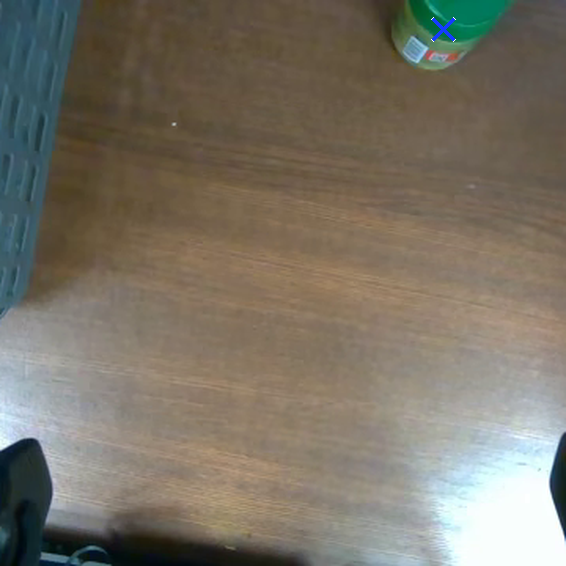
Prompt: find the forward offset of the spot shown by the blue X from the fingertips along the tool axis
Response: About 31.7 centimetres.

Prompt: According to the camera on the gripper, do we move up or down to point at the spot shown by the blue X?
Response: Up from the camera's view.

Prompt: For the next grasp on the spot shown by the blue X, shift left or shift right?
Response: The spot shown by the blue X? right.

